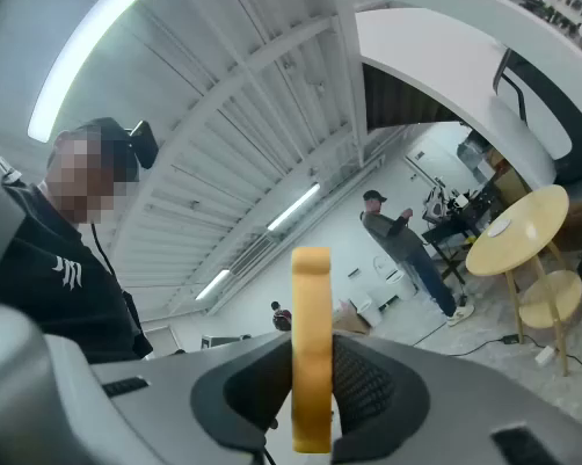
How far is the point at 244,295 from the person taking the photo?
15.180 feet

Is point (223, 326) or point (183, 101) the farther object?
point (223, 326)

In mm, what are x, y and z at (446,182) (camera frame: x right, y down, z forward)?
(3542, -1235, 3116)

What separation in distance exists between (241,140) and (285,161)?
94.0cm

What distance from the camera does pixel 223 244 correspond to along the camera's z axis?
132.01 inches

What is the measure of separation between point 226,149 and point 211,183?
0.51 metres

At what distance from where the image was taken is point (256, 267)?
4.17 m

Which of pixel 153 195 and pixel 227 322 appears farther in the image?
pixel 227 322

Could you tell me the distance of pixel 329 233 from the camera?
4073 millimetres

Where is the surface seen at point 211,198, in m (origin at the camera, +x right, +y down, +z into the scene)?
(-1.156, -0.494, 2.489)

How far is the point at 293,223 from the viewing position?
421.5cm

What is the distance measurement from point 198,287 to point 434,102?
584.2cm

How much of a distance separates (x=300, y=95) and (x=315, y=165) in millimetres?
1188

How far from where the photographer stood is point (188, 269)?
134.05 inches

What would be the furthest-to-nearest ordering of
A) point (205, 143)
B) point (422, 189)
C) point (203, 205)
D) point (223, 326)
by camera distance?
point (223, 326)
point (422, 189)
point (203, 205)
point (205, 143)

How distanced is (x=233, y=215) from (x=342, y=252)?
2.44 m

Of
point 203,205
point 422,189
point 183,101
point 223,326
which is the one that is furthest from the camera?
point 223,326

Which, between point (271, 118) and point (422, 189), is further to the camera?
point (422, 189)

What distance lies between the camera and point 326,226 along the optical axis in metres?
4.14

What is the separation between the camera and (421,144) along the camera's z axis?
351.9 cm

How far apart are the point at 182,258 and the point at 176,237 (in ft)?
2.06

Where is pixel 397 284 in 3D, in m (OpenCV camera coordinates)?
(2.091, 1.022, 3.020)

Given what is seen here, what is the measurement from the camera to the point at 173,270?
3088mm
